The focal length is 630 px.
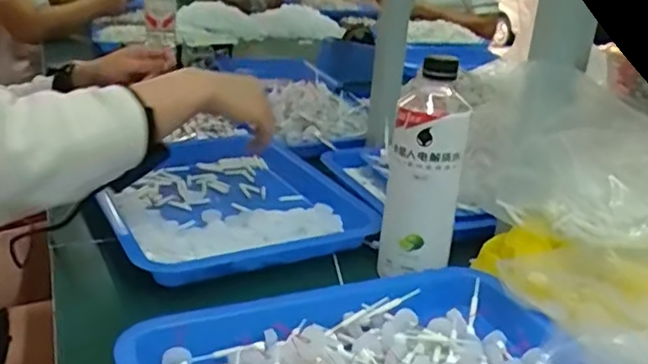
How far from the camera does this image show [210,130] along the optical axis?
3.129 feet

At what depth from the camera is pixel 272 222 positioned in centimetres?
68.2

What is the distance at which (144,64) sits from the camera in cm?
92.7

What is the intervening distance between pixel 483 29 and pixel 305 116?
141.0cm

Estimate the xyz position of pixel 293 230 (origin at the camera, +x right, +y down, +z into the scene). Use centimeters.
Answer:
(-3.3, 5.2, 68.3)

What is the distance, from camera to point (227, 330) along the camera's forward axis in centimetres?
49.0

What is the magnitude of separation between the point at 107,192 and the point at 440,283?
1.079 feet

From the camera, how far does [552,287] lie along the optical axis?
0.520 meters

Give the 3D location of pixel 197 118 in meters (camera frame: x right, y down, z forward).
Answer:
(-0.183, -0.092, 0.919)

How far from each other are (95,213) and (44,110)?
141 mm

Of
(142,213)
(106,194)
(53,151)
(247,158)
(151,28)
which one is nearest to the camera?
(53,151)

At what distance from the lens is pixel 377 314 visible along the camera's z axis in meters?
0.507

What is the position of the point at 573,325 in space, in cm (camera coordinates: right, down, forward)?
(20.0, 11.6, 51.0)

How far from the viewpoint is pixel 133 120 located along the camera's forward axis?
0.594 meters

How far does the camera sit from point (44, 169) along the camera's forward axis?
56.1 centimetres

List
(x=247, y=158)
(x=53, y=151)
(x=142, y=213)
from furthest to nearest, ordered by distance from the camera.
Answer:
(x=247, y=158) → (x=142, y=213) → (x=53, y=151)

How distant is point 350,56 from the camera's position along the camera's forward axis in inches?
55.02

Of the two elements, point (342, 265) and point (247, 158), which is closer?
point (342, 265)

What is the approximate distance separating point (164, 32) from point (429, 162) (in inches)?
37.63

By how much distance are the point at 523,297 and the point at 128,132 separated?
1.263ft

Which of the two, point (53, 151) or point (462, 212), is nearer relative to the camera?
point (53, 151)

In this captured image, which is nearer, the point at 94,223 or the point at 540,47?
the point at 540,47

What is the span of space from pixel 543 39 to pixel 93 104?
0.408m
